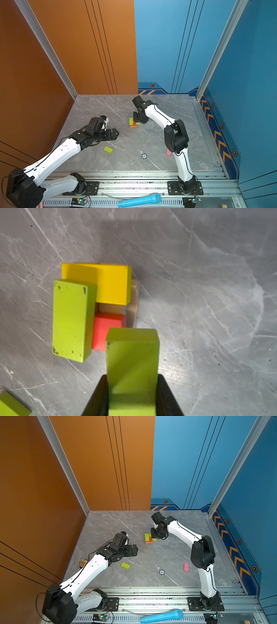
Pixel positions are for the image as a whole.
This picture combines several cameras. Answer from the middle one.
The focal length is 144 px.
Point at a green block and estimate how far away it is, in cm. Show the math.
Pixel: (132, 375)
Endpoints: (106, 376), (157, 379)
Size in pixels = sqrt((157 - 106)^2 + (379 - 376)^2) = 51 px
Real size ≈ 2.9 cm
Depth = focal length * real size / size in pixels = 144 * 2.9 / 51 = 8.2 cm
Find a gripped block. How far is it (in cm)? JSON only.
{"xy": [132, 353], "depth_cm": 7.8}
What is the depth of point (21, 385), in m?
0.244
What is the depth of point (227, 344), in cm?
16.2
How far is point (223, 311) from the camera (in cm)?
15.8
